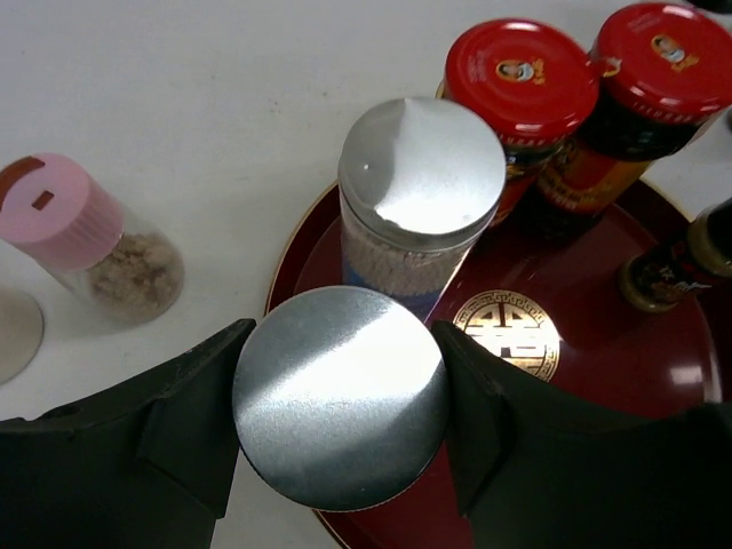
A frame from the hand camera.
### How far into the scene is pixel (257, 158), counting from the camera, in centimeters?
I'd say 33.3 centimeters.

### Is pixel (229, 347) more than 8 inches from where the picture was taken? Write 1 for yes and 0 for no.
0

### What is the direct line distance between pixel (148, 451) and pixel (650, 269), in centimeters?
Looks like 29.3 centimeters.

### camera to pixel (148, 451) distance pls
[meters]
Estimated at 0.076 meters.

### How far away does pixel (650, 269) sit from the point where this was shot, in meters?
That's 0.271 meters.

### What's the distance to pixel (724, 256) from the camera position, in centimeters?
Roughly 22.2 centimeters from the viewpoint.

